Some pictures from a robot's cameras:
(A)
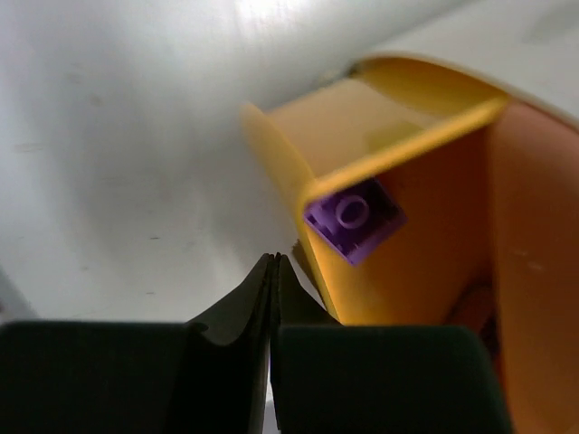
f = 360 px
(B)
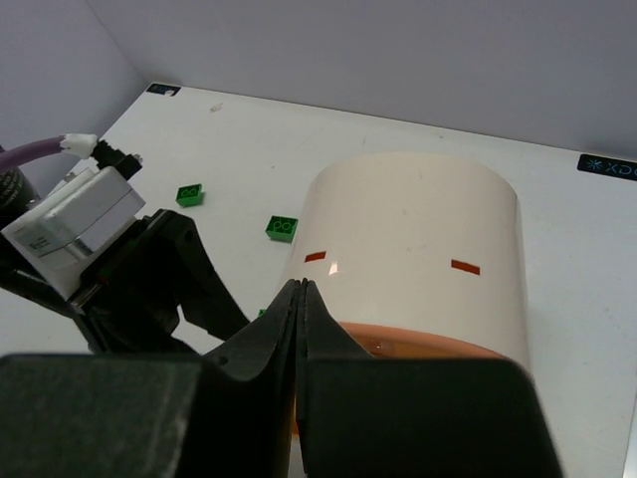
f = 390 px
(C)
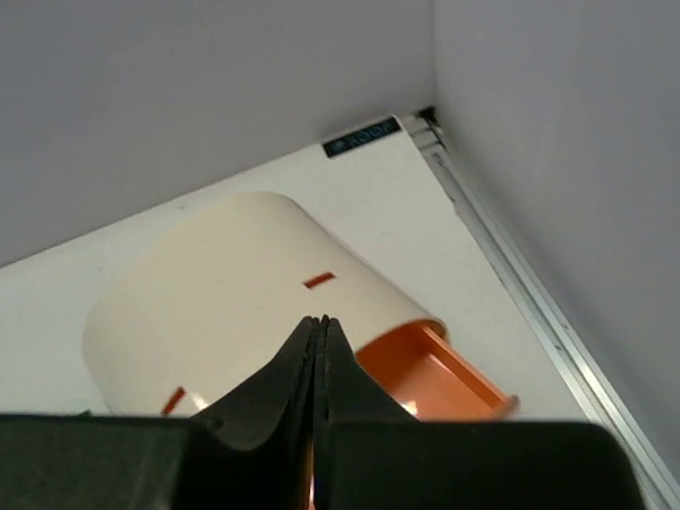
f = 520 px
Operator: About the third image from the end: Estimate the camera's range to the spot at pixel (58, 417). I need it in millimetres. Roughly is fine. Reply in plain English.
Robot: It's 28 mm away.
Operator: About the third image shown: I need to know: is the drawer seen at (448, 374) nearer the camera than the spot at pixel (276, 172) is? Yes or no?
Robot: Yes
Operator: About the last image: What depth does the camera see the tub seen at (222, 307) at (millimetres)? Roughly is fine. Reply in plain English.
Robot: 318 mm, roughly.
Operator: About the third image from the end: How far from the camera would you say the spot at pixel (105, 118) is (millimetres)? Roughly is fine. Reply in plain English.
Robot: About 215 mm from the camera.
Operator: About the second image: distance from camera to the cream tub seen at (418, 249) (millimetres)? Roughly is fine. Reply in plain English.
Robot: Estimated at 286 mm.
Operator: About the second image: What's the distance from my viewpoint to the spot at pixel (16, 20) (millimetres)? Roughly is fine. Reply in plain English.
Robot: The depth is 781 mm.
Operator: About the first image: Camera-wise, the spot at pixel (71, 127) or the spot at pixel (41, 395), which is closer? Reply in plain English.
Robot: the spot at pixel (41, 395)
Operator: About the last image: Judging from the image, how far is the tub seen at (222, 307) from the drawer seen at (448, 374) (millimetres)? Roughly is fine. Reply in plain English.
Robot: Estimated: 156 mm.
